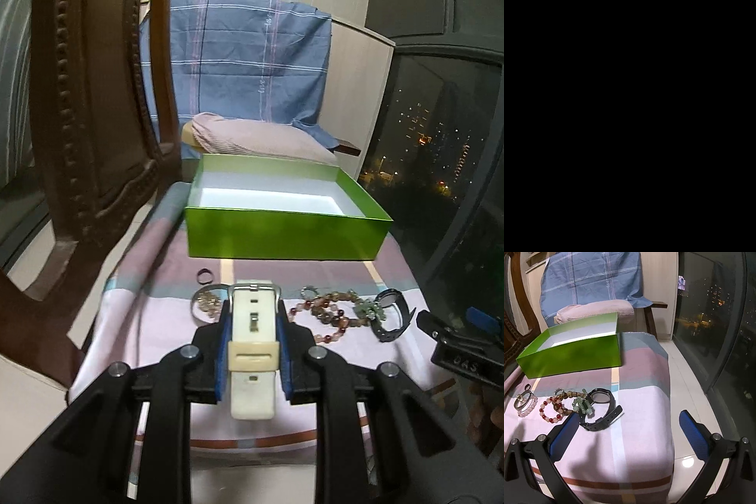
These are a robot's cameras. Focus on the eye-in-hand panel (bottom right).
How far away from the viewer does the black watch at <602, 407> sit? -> 181 mm
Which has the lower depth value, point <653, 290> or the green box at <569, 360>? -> the green box at <569, 360>
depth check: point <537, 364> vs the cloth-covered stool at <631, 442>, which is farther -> point <537, 364>
